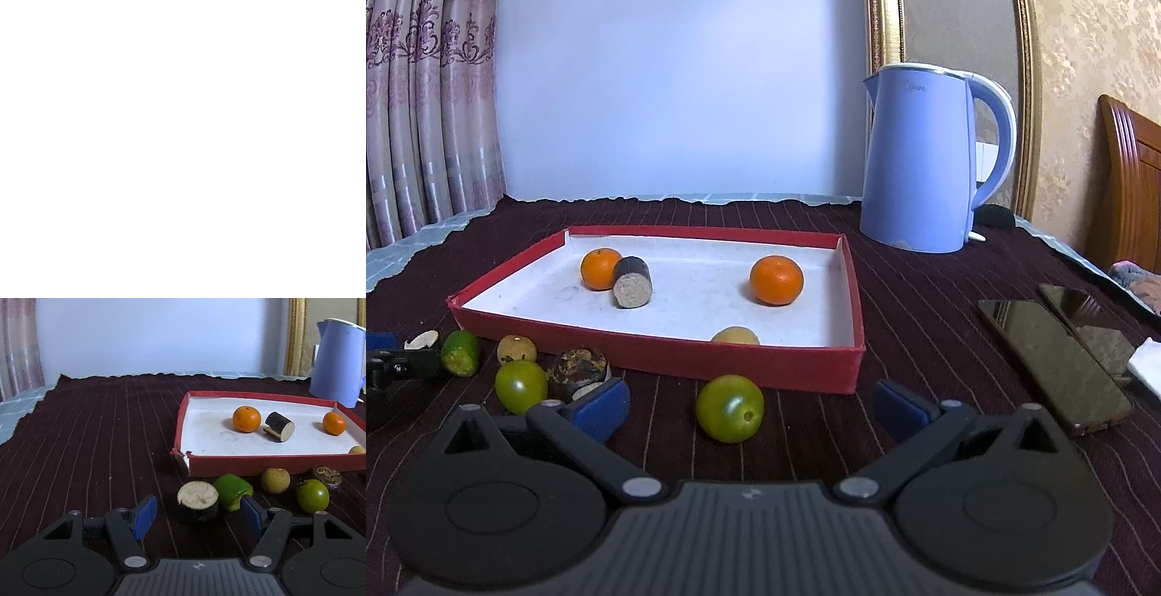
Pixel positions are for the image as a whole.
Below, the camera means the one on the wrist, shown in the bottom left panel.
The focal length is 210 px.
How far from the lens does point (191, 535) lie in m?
0.17

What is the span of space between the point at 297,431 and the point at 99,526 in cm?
32.4

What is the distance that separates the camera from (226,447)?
0.28 meters

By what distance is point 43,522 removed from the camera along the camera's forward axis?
0.547 ft

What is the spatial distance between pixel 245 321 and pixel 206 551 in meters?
0.92

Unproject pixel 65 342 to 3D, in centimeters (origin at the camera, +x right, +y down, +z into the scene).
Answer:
(-60.7, -52.3, 86.5)

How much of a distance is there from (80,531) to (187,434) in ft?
0.77

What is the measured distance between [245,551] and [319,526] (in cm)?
9.0

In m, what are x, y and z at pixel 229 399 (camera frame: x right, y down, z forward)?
(0.083, -0.085, 0.369)

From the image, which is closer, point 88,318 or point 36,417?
point 36,417

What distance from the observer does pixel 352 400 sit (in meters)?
0.43

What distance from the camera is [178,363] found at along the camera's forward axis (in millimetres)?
908

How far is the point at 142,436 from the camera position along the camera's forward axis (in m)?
0.31

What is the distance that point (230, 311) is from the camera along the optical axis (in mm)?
763

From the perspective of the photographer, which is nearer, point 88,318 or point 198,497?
point 198,497

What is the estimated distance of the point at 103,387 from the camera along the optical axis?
0.54 metres

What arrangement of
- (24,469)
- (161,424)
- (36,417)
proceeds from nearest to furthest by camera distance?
(24,469) → (161,424) → (36,417)
